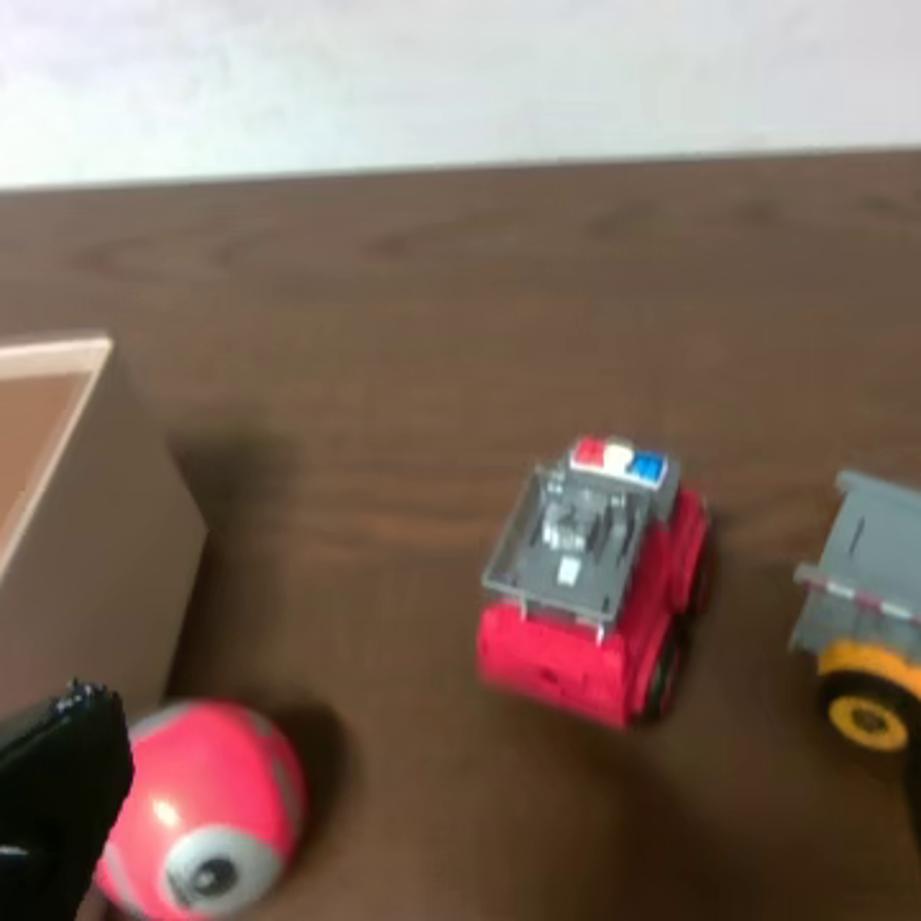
fingertips → the red truck: 5 in
